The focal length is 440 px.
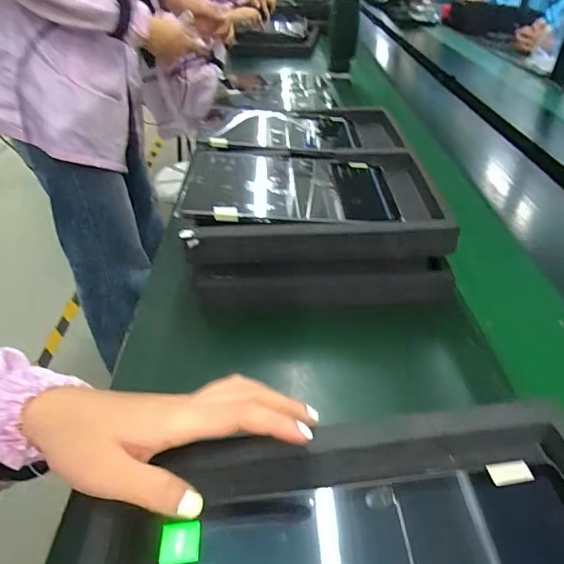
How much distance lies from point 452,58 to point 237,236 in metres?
1.602

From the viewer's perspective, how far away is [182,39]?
2.915ft

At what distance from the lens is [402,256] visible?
0.471 meters

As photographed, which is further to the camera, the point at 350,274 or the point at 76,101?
the point at 76,101

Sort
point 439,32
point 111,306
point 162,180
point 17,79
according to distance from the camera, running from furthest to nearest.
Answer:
point 439,32 > point 162,180 > point 111,306 > point 17,79

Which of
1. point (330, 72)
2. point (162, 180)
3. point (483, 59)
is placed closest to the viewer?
point (330, 72)

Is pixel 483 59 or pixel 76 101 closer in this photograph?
pixel 76 101

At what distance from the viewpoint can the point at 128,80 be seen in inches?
39.07

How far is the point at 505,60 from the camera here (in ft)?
4.990

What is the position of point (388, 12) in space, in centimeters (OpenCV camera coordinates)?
(57.1, -142.9, 233.5)

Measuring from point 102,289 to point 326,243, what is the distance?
0.743m

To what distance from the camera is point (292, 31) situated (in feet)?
5.561

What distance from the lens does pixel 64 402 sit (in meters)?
0.257

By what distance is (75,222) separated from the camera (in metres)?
0.967

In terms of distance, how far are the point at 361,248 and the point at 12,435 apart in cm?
34.5

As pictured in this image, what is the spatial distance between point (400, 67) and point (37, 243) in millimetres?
1651

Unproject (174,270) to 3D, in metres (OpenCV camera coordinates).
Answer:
(-0.245, -0.025, 1.029)

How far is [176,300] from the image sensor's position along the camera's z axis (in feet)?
3.479

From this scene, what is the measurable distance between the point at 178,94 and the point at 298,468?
1.721 metres

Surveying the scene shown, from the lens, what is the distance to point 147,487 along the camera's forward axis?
219 millimetres

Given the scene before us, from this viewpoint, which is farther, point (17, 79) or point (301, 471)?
point (17, 79)

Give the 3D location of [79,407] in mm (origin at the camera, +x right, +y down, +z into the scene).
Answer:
(-114, 72, 254)

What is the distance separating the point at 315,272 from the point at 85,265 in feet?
2.355
